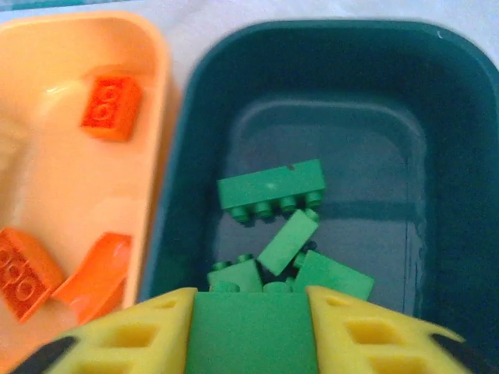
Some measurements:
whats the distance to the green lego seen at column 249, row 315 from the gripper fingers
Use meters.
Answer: 0.015 m.
